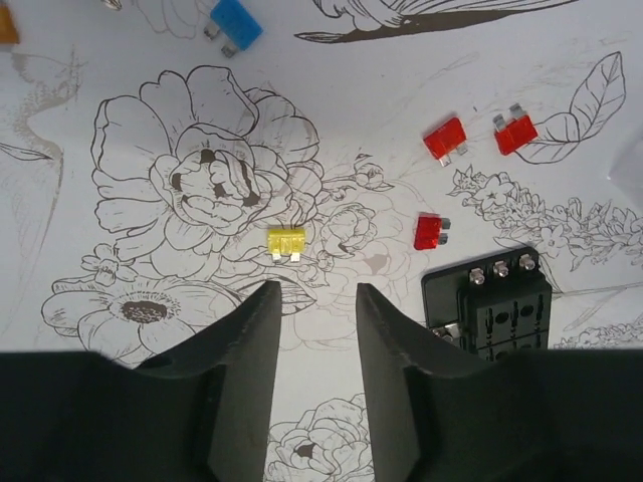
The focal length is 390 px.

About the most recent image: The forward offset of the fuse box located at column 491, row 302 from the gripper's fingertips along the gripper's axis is 3.2 cm.
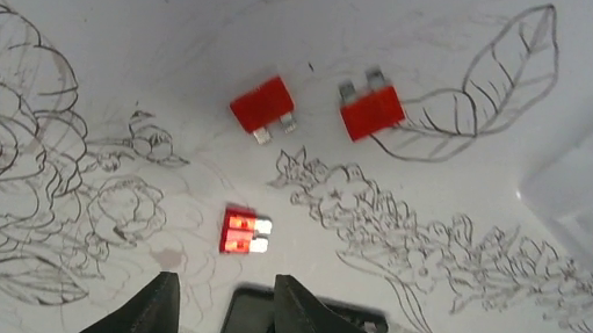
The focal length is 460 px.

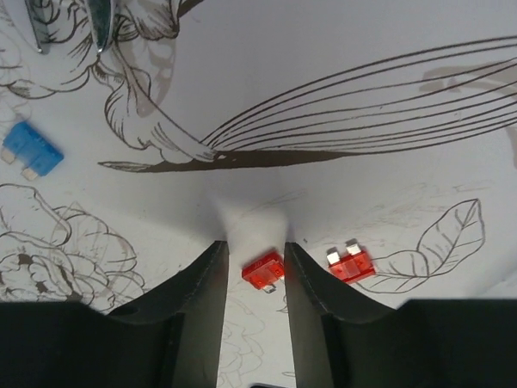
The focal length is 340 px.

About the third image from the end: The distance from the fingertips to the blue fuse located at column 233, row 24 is 11.1 cm.
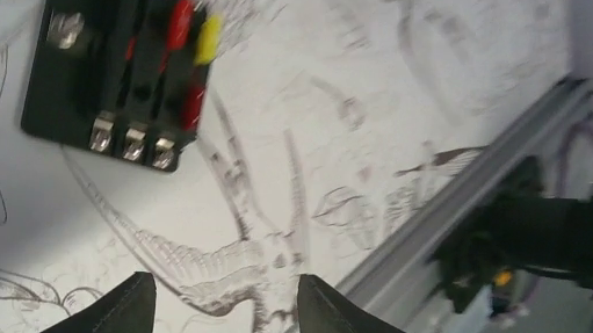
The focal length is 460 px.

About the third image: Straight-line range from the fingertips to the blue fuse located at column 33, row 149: 9.2 cm.
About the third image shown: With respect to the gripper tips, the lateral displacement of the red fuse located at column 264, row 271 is 0.9 cm to the right.
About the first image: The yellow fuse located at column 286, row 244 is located 5.8 cm from the end effector's fingertips.
